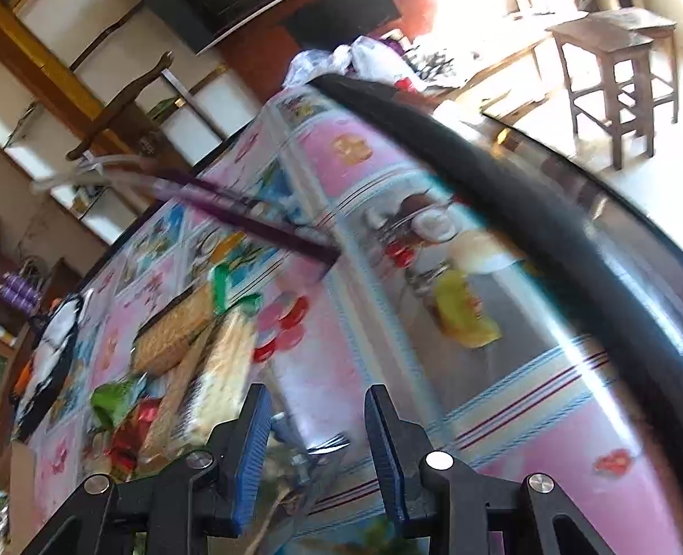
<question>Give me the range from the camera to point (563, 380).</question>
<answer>about 9.4 cm</answer>
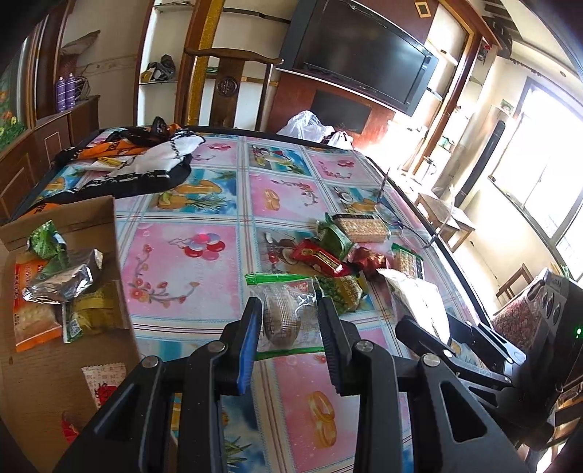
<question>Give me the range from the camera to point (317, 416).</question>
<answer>about 14.5 cm</answer>
